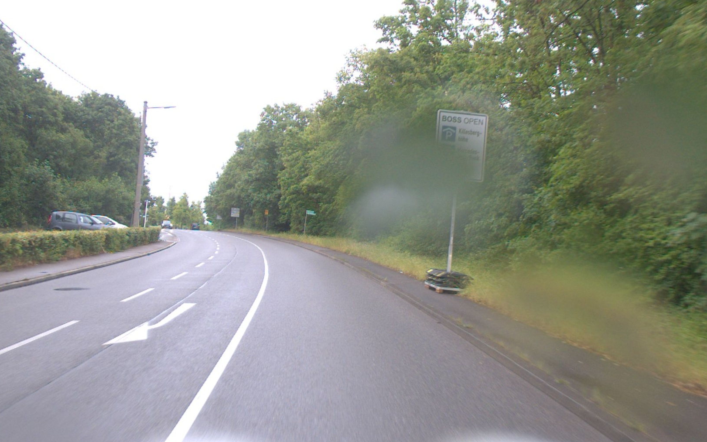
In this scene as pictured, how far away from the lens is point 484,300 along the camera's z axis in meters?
14.5

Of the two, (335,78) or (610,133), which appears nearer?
(610,133)

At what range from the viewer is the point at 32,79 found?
66227mm

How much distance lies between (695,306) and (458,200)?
1772 cm

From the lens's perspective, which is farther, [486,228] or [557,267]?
[486,228]

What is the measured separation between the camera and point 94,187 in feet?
205

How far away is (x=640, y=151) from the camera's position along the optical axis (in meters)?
14.8

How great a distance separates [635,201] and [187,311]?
9.14 metres

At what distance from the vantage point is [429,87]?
101 feet

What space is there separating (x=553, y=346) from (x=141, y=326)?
600cm

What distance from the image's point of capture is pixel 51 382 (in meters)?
6.88

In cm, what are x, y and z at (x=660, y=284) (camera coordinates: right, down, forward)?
(545, 108, 1256)

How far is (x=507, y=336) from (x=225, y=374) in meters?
4.29

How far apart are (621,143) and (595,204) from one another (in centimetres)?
157

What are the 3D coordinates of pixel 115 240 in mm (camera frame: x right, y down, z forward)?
(-11231, 866, 33199)

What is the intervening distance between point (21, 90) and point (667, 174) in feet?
192

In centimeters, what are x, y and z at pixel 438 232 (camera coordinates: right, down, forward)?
(374, 48, 3092)

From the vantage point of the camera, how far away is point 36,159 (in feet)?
210

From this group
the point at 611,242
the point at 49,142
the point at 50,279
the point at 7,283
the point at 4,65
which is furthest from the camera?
the point at 49,142

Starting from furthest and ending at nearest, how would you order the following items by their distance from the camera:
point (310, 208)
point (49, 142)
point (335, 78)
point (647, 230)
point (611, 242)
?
point (310, 208), point (49, 142), point (335, 78), point (611, 242), point (647, 230)

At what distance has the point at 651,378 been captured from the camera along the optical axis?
23.7 feet

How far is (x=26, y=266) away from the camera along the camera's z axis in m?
21.3
